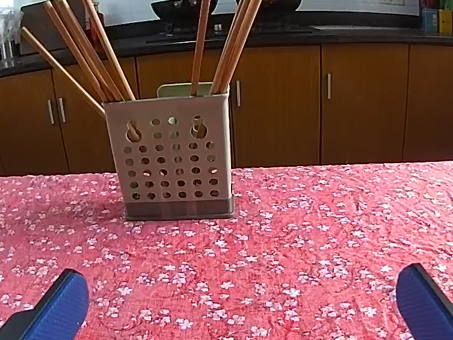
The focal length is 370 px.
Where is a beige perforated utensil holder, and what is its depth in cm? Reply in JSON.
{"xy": [171, 145], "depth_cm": 38.2}
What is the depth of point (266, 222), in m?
0.405
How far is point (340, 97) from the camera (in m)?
1.518
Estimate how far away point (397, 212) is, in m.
0.410
